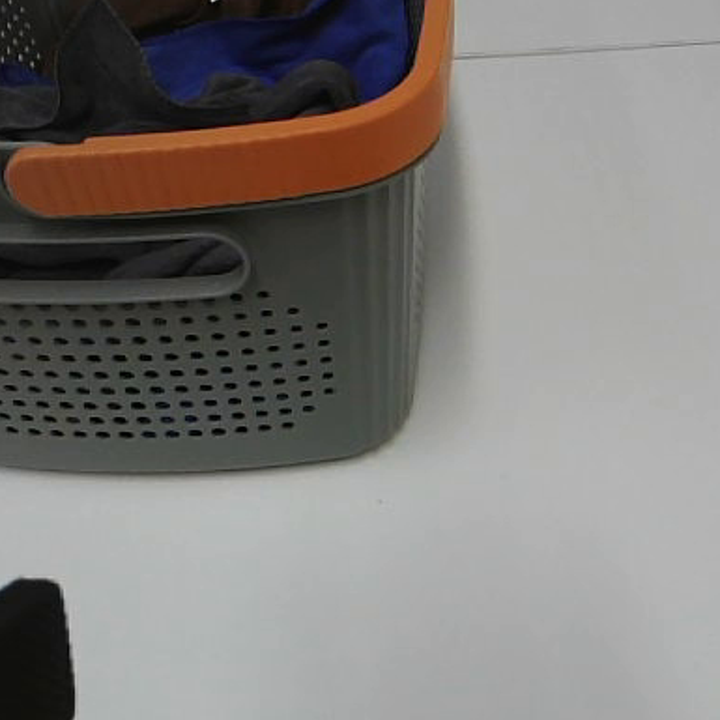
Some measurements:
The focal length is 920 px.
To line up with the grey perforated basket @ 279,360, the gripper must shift left.
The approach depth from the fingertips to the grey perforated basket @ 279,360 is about 26 centimetres.
